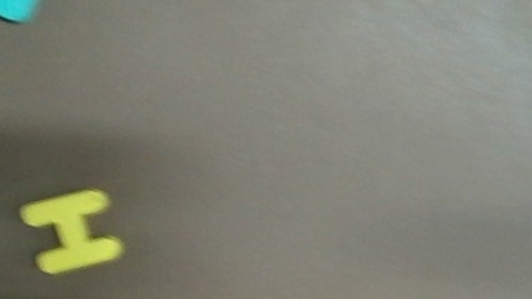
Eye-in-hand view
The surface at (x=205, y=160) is 0 mm above the table.
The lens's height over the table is 250 mm.
